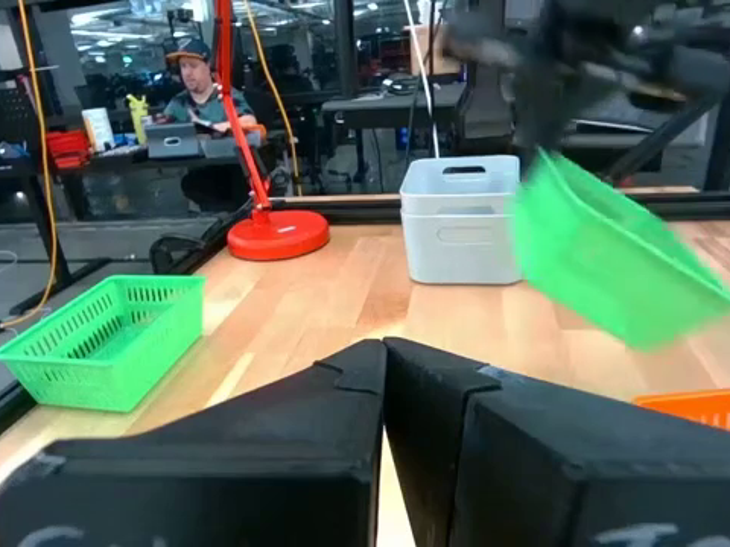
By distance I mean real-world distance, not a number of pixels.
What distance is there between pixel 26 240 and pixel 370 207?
2.95 m

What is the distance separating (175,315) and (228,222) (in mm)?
322

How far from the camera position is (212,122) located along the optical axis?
5.662 feet

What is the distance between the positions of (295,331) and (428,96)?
771 mm

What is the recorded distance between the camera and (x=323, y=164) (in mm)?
2893

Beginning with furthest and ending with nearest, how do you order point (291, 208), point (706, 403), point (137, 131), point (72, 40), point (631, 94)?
point (72, 40) > point (137, 131) > point (291, 208) > point (631, 94) > point (706, 403)

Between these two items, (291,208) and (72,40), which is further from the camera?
(72,40)

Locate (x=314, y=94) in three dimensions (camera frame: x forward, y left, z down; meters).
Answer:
(2.792, 0.293, -1.015)

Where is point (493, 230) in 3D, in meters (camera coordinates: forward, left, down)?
(0.522, -0.133, -0.045)

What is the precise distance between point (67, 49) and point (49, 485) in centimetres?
332.2

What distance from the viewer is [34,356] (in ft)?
1.19

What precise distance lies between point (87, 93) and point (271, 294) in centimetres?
281.0

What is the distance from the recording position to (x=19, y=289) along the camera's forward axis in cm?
222.8

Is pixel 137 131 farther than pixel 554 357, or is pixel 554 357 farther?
pixel 137 131

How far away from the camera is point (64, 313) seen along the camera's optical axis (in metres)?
0.41

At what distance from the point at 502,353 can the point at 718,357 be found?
17.2 cm

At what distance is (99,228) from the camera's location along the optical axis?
3.08 meters

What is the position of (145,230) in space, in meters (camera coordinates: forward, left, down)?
(3.010, 1.380, -0.272)

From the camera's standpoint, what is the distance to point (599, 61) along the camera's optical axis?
0.35 metres

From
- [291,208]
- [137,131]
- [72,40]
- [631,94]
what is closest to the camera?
[631,94]

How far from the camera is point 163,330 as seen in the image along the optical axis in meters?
0.41

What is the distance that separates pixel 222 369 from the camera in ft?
1.42

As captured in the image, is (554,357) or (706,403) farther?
(554,357)
